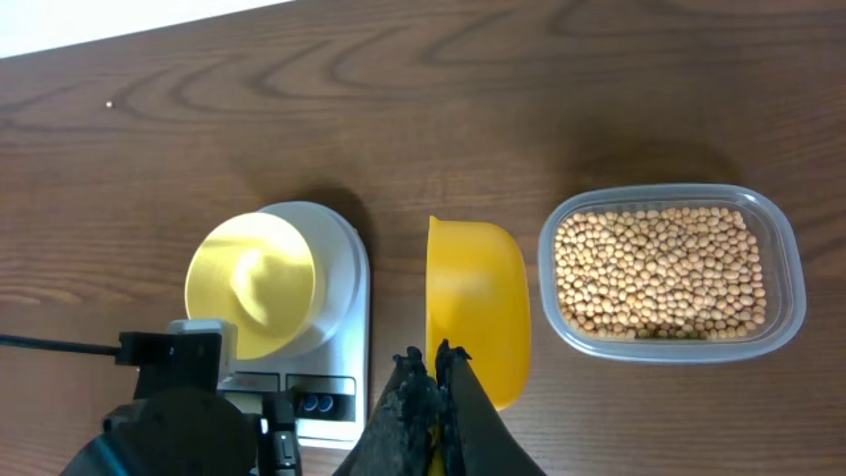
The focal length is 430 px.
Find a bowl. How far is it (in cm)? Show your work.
Location: (648, 197)
Edge pixels: (672, 184), (672, 362)
Apparent size = 362 - 184 = 178 px
Actual size ≈ 12.3 cm
Distance = focal length · actual size / apparent size = 430 · 12.3 / 178 = 29.7 cm
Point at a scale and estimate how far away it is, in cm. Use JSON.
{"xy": [324, 370], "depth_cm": 38.0}
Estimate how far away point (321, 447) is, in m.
0.387
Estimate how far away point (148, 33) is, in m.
0.552
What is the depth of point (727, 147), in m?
0.368
